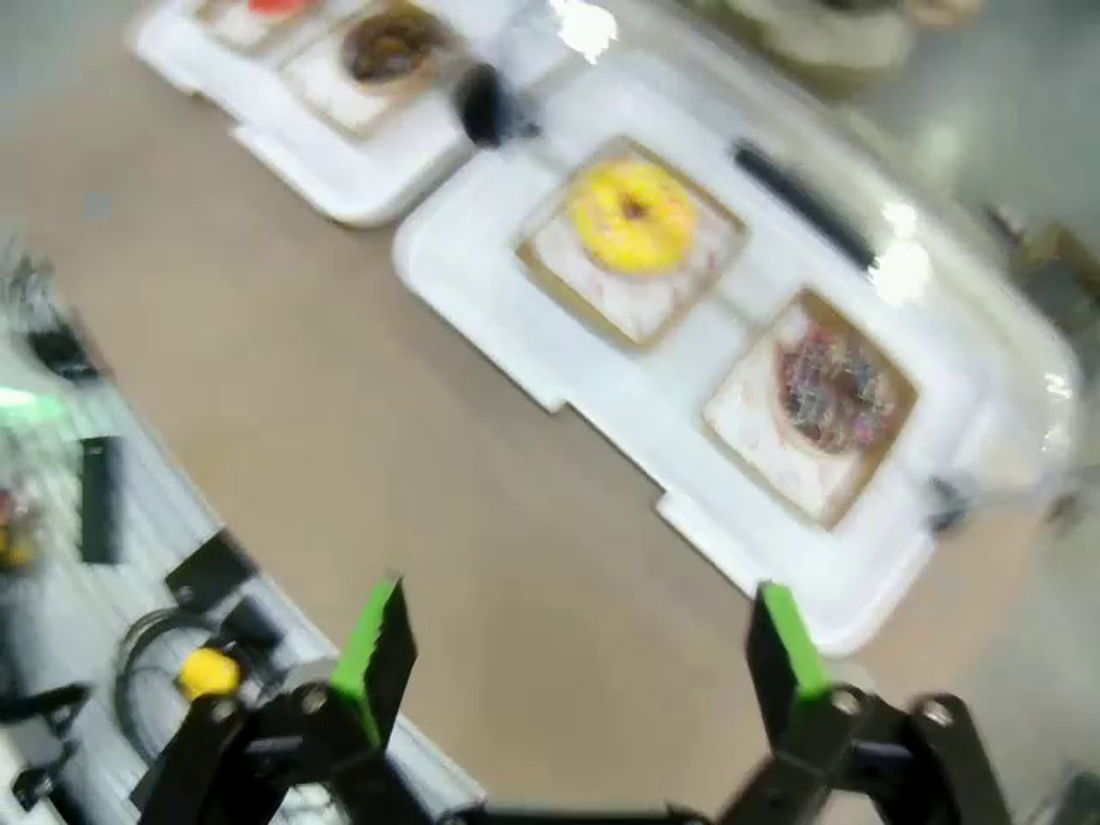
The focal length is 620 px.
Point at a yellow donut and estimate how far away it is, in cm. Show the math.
Location: (631, 213)
Opposite edges: (569, 218), (695, 218)
Apparent size = 695 - 569 = 126 px
Physical size: about 9.8 cm
Depth = focal length * physical size / apparent size = 620 * 9.8 / 126 = 48.2 cm
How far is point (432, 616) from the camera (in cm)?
43.6
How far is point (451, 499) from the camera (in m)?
0.452
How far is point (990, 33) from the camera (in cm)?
157.0
